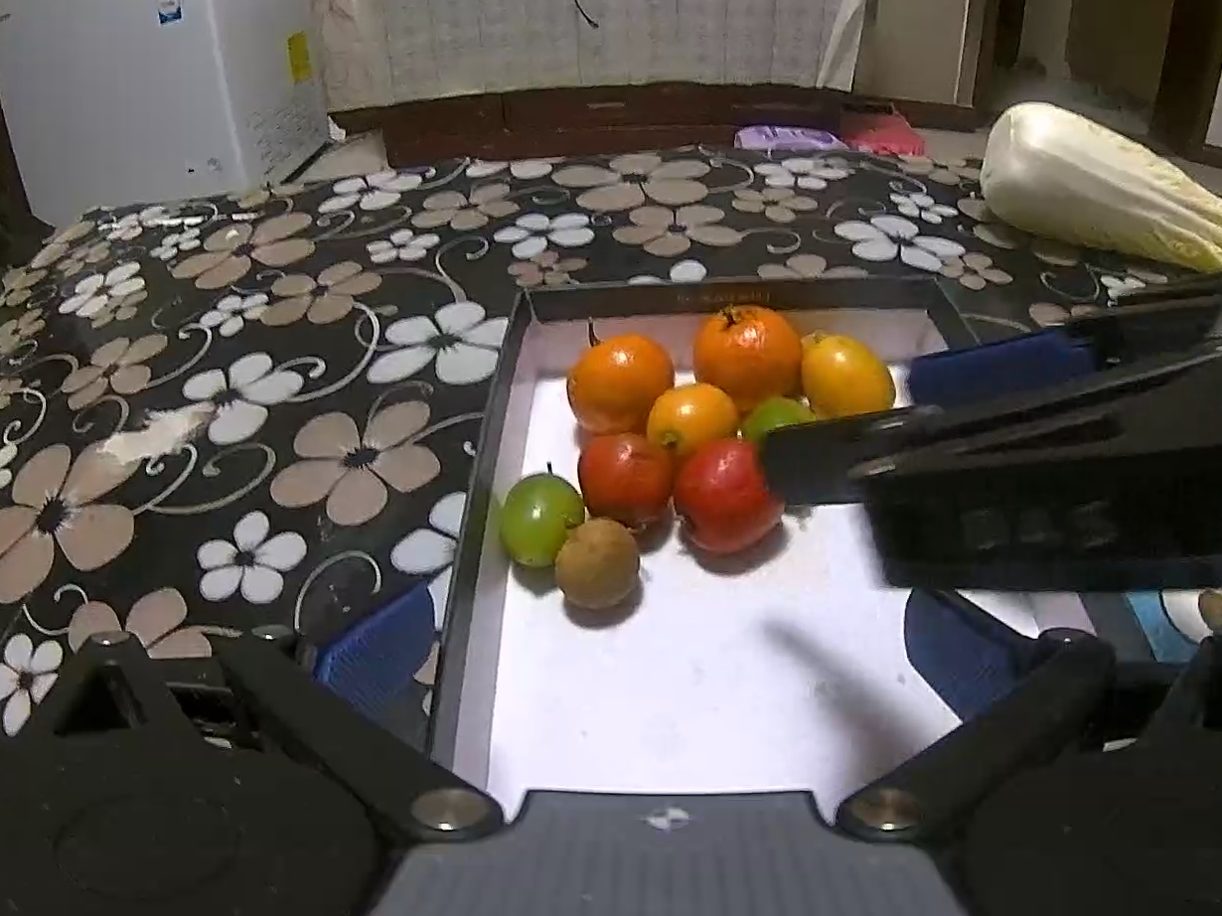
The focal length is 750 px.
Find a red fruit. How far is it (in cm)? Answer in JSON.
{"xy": [728, 493], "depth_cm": 22.0}
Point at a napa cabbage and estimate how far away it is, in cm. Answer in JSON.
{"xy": [1111, 190], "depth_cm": 38.6}
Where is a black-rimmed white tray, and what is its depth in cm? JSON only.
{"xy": [484, 489], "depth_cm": 21.7}
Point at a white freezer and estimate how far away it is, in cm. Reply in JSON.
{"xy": [147, 51], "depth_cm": 126.4}
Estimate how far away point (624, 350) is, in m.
0.26
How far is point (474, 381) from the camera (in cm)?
31.6
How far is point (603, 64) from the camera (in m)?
1.61
